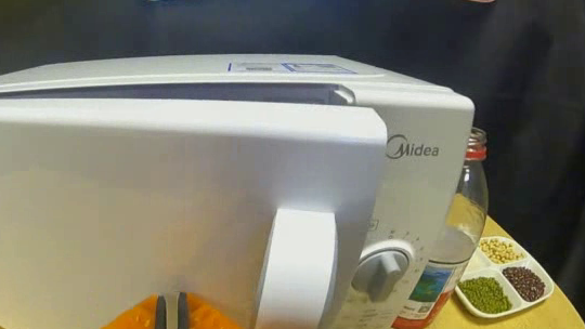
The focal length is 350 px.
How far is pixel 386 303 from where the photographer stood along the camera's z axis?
221mm

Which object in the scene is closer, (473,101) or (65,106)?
(65,106)

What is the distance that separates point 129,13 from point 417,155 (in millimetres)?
479

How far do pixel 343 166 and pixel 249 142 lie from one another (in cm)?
3.1

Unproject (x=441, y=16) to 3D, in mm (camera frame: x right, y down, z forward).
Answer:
(258, -255, 486)

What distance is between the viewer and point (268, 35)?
47.8 cm

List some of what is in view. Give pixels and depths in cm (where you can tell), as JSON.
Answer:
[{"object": "tall white handle", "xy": [295, 286], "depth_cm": 10.3}, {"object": "round knob", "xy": [382, 273], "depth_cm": 19.5}, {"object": "white microwave", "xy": [419, 129], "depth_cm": 16.2}, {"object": "clear bottle", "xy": [455, 242]}]

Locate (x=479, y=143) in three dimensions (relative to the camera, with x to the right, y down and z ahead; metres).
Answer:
(0.124, -0.014, 0.207)

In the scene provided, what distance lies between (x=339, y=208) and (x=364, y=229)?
15 mm

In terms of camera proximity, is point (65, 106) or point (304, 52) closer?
point (65, 106)

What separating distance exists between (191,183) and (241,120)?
3.0cm

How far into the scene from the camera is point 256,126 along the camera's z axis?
0.11 meters

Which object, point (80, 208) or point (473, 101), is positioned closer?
point (80, 208)

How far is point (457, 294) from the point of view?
1.121ft

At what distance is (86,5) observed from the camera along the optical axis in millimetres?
431

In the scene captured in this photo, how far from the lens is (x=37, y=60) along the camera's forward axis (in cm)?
44.9

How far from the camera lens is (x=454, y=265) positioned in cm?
23.2

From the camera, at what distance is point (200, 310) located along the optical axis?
12.4 cm
